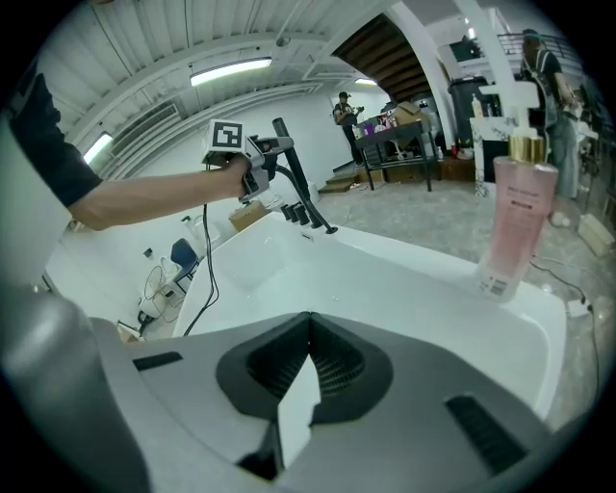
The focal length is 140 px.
i need the depth for the surface at column 346, row 172
Give it in m. -> Its depth is about 3.20 m.
Estimate the real-world distance between the surface at column 333, row 125 and the surface at column 198, row 248. Give it in m. -> Around 4.41 m, point to point.
Between the surface at column 294, row 235 and the surface at column 346, row 172, how far is it? Give it in m. -> Close to 3.09 m.
Give me the range from the camera to the surface at column 198, row 248. Give it in m. -> Depth: 2.55 m.
What depth would a depth sensor at the camera report for the surface at column 322, row 138? Give it in m. -> Somewhere near 3.19 m.
Guess how far the surface at column 294, row 235 is from the lens. Give it in m. -> About 0.77 m.
